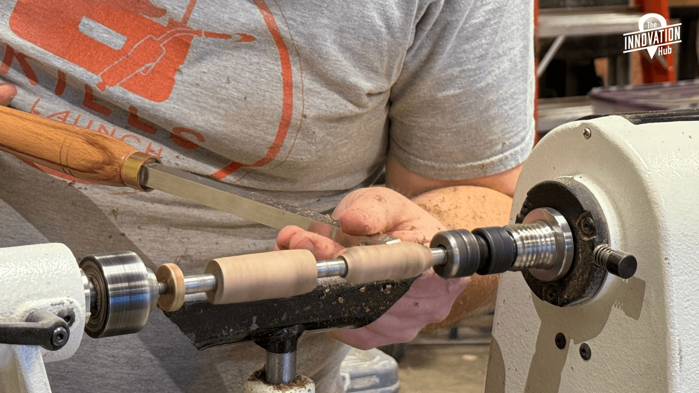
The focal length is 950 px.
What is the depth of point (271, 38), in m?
0.661
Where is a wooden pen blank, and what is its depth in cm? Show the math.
Position in the image: (263, 276)
Endpoints: (207, 293), (317, 269)
Size in the image = √((317 − 207)² + (293 − 269)²) = 113 px
Real size ≈ 5.7 cm
Depth = focal length × real size / size in the image = 950 × 5.7 / 113 = 47.9 cm
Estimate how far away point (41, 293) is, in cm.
43.9
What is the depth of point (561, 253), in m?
0.520
